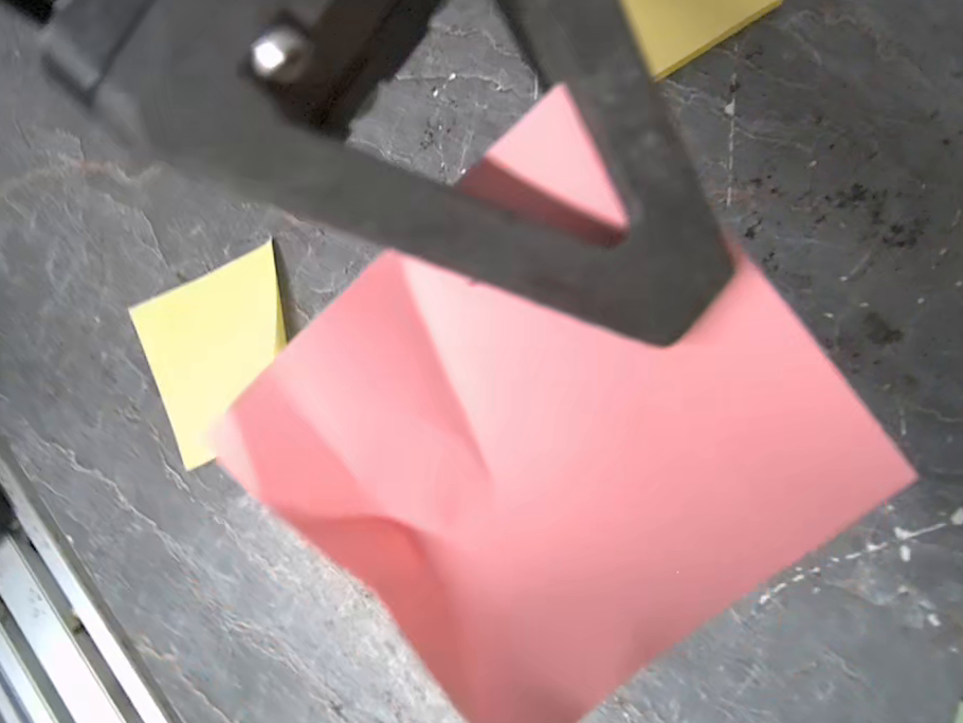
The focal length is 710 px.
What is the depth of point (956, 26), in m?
0.256
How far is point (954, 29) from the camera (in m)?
0.257
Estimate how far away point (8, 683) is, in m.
0.342
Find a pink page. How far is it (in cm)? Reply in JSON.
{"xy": [559, 484], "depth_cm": 10.9}
